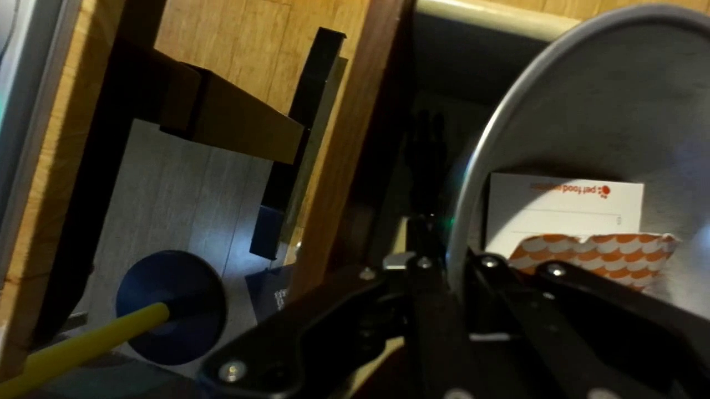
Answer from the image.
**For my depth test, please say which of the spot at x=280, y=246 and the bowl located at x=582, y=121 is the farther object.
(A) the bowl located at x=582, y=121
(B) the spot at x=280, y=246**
(B)

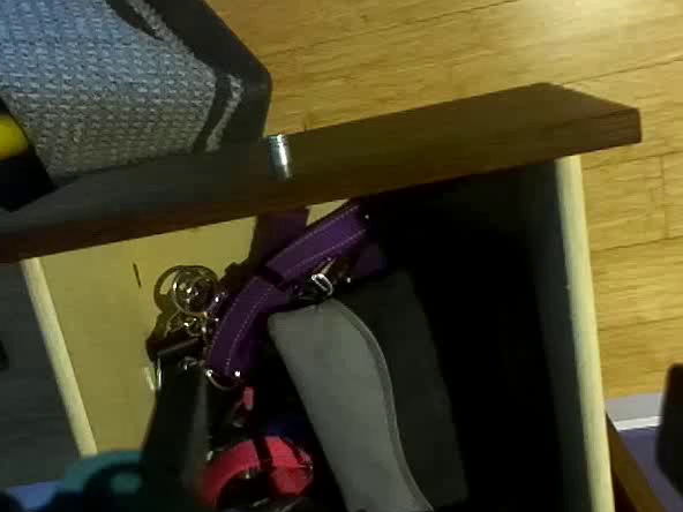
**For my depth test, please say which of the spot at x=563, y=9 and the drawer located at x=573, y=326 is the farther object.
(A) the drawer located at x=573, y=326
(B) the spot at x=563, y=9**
(B)

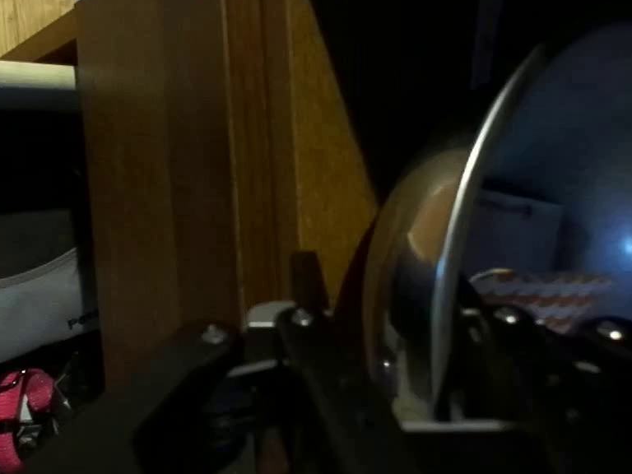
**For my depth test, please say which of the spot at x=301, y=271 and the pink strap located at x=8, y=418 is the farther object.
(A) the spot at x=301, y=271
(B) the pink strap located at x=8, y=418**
(B)

